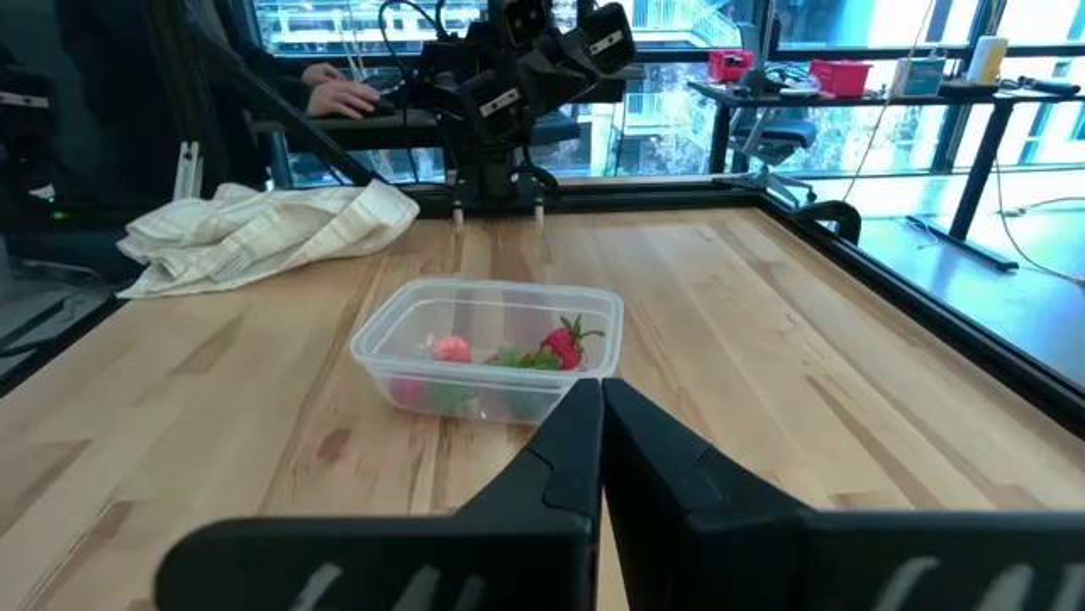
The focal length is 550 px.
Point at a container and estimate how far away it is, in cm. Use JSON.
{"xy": [502, 314], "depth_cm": 43.5}
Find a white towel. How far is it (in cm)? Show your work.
Position in the image: (212, 245)
Edges: (136, 260), (400, 192)
Apparent size = √((400 - 136)² + (260 - 192)²) = 273 px
Real size ≈ 28.9 cm
Distance from the camera = focal length · real size / apparent size = 550 · 28.9 / 273 = 58.2 cm
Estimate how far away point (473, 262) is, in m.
0.600
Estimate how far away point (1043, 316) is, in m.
2.224
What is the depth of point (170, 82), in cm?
61.5
